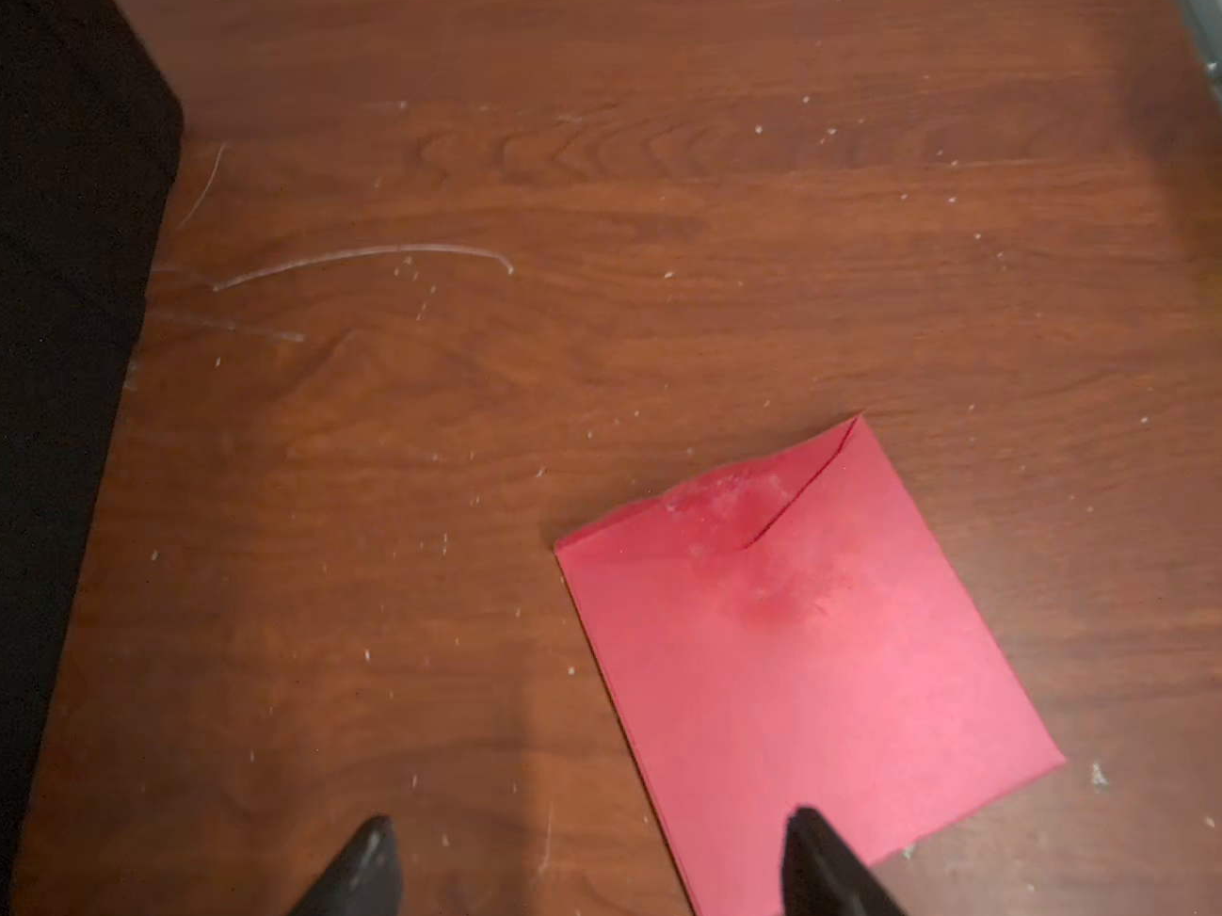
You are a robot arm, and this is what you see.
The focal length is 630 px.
[request] Find the true width of the red envelope at <803, 668>. (Unit: cm) A rough figure will do. Return JSON.
[reply] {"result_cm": 11}
[request] In this picture, how far from the camera is the red envelope at <803, 668> (cm)? A rough figure will do. Return JSON.
[reply] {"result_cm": 19}
